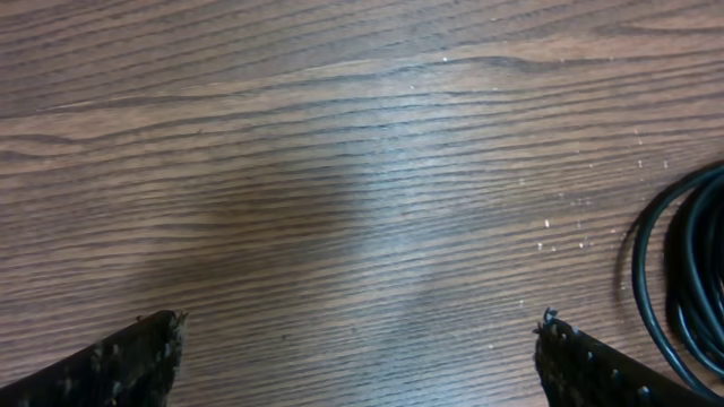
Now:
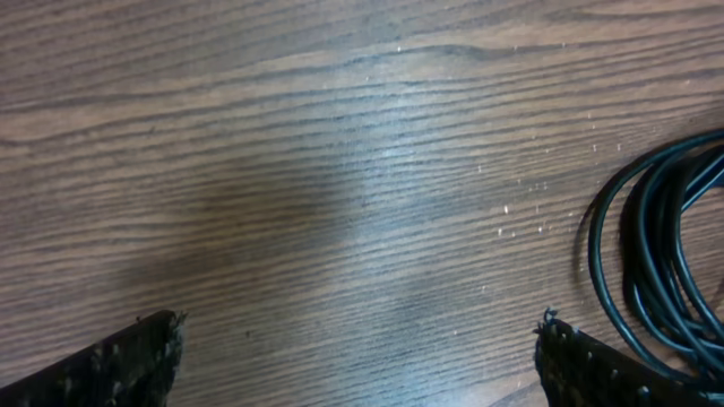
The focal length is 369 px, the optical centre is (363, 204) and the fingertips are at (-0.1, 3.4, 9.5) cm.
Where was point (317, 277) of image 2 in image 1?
[354, 284]
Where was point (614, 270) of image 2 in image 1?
[657, 290]
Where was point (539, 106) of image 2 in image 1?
[584, 120]
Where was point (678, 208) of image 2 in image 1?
out of view
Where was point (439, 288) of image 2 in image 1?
[476, 301]
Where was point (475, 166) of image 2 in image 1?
[517, 179]
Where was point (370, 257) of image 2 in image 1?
[408, 266]
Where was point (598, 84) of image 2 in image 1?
[646, 99]
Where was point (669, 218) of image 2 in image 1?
[719, 238]
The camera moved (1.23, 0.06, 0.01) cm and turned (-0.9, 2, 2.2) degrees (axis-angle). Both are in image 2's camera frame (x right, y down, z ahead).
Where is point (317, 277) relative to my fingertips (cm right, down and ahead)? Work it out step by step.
Same point in image 1: (354, 284)
Lens distortion: small
Without the rotation = (354, 284) rotated by (0.9, -2, -2.2) degrees = (344, 279)
Disparity in x = 344 − 317 = 27 px
Pixels from centre = 344 − 363 = -19 px
Depth = (focal length × move right − pixels from centre × move ahead) ÷ disparity = (369 × 1.23 − (-19) × 0.01) ÷ 27 = (453.87 − (-0.19)) ÷ 27 = 454.06 ÷ 27 = 16.8 cm
Right of the camera = (x − centre x) × depth ÷ focal length = (317 − 363) × 16.8 ÷ 369 = -2.1 cm
Down from the camera = (y − centre y) × depth ÷ focal length = (277 − 204) × 16.8 ÷ 369 = 3.3 cm
From the fingertips = (right, down, depth) − fingertips = (-2.1, 3.3, 16.8) − (-0.1, 3.4, 9.5) = (-2.0, -0.1, 7.3) cm
Between the fingers? no
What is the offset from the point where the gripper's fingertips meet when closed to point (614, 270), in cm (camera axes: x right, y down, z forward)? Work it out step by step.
Same point in image 1: (657, 290)
Lens distortion: small
Without the rotation = (657, 290) rotated by (0.9, -2, -2.2) degrees = (638, 271)
Disparity in x = 638 − 614 = 24 px
Pixels from centre = 638 − 363 = 275 px
Depth = (focal length × move right − pixels from centre × move ahead) ÷ disparity = (369 × 1.23 − 275 × 0.01) ÷ 24 = (453.87 − 2.75) ÷ 24 = 451.12 ÷ 24 = 18.8 cm
Right of the camera ≈ 13.0 cm
Down from the camera ≈ 3.4 cm
From the fingertips = (right, down, depth) − fingertips = (13.0, 3.4, 18.8) − (-0.1, 3.4, 9.5) = (13.1, 0.0, 9.3) cm
Between the fingers? no
